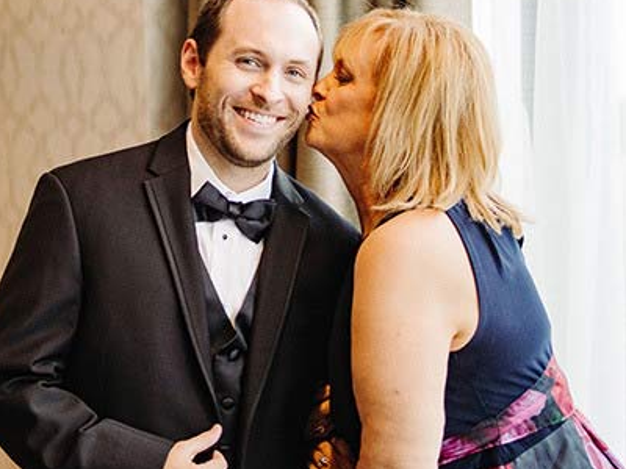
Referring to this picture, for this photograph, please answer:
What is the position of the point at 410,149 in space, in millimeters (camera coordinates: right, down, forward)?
(134, -118, 1700)

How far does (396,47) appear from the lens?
1744mm

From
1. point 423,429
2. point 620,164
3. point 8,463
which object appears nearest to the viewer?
point 423,429

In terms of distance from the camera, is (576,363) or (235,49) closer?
(235,49)

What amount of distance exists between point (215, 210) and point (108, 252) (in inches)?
7.0

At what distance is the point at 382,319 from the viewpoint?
5.27 ft

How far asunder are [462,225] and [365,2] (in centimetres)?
111

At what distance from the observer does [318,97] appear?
1.90 meters

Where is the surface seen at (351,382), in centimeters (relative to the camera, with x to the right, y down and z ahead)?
(5, 21, 176)

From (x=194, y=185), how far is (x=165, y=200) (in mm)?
66

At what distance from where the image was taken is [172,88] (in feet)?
9.48

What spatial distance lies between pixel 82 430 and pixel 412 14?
30.4 inches

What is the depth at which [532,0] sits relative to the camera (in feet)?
8.35

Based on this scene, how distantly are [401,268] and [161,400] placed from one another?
442mm

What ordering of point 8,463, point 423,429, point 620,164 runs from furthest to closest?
1. point 8,463
2. point 620,164
3. point 423,429

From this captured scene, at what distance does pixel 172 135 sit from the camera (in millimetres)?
1937

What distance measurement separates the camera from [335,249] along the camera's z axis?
194cm

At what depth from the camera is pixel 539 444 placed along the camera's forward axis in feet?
5.71

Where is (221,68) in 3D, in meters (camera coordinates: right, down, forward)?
(-0.14, -0.25, 1.85)

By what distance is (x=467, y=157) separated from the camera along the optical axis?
67.6 inches

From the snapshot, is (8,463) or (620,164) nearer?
(620,164)

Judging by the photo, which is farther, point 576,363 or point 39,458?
point 576,363

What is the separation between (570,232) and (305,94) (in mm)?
819
